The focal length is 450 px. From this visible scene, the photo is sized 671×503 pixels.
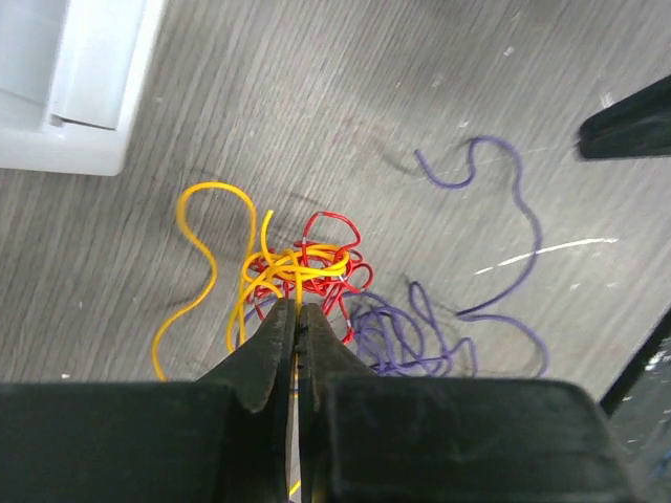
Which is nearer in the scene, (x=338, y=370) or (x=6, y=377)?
(x=338, y=370)

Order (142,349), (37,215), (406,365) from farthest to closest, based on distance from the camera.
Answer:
(406,365)
(142,349)
(37,215)

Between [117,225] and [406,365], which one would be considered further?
[406,365]

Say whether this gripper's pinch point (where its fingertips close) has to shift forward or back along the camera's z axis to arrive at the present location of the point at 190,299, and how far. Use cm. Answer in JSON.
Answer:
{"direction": "forward", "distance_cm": 4.9}

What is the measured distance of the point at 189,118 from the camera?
173 millimetres

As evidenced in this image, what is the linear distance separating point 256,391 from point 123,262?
135 mm

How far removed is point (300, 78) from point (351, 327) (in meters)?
0.12

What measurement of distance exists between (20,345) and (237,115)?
136mm

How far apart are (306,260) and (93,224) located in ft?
0.29

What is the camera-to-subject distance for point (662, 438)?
0.31m

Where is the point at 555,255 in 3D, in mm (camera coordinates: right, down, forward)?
(112, 2, 240)

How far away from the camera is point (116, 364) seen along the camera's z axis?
0.652 ft

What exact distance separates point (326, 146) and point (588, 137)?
103 mm

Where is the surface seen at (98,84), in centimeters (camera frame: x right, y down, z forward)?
(-6.9, -4.9, 12.7)

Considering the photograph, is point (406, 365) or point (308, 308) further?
point (406, 365)

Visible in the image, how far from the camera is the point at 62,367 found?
192mm

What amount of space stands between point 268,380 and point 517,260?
0.614ft

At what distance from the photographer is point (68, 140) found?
12.5 cm

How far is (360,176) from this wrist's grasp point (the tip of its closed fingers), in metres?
0.08

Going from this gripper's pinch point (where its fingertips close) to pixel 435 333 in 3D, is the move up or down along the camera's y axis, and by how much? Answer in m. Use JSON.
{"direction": "down", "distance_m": 0.024}

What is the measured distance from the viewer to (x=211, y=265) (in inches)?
7.67

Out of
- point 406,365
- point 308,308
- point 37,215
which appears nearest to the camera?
point 308,308

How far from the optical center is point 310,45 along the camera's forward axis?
0.18 meters

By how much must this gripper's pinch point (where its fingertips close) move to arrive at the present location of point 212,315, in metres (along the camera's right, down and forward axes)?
(-0.043, 0.011, 0.054)

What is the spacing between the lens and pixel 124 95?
134 mm

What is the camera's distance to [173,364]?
206 mm

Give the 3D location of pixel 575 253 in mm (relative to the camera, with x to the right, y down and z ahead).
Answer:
(124, 1, 243)
